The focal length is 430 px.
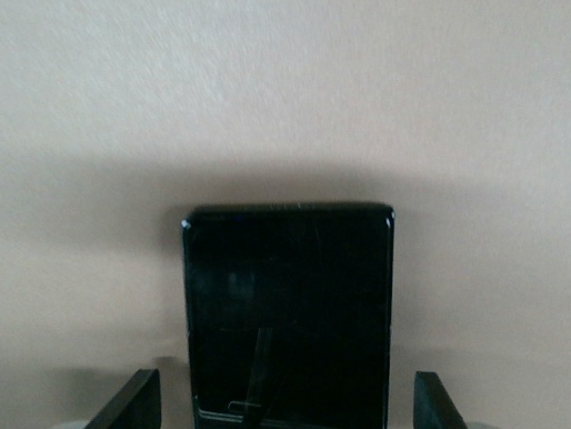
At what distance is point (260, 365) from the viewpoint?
139mm

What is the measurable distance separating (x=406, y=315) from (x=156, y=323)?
0.091 meters

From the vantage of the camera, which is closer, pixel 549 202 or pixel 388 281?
pixel 388 281

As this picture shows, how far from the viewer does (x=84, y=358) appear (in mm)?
152

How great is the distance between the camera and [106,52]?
132 mm

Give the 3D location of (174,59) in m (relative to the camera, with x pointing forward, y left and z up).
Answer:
(0.134, 0.034, 0.047)

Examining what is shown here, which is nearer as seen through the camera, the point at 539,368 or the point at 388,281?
the point at 388,281

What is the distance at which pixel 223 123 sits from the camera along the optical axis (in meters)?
0.140

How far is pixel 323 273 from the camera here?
0.133 m

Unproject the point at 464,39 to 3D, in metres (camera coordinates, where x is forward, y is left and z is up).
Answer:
(0.140, -0.060, 0.059)

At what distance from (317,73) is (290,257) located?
2.34 inches

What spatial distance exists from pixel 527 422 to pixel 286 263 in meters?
0.135

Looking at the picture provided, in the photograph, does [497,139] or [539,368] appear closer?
[497,139]

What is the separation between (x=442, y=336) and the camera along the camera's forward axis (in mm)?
163

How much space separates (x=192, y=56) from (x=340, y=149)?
5.5cm

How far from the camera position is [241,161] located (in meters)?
0.143

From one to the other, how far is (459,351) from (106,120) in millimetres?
152

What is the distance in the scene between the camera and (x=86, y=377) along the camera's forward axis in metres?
0.153

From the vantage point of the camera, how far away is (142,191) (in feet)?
0.465

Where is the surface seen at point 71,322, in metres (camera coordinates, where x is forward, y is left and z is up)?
(0.149, 0.072, -0.036)

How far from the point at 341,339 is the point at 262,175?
59 millimetres
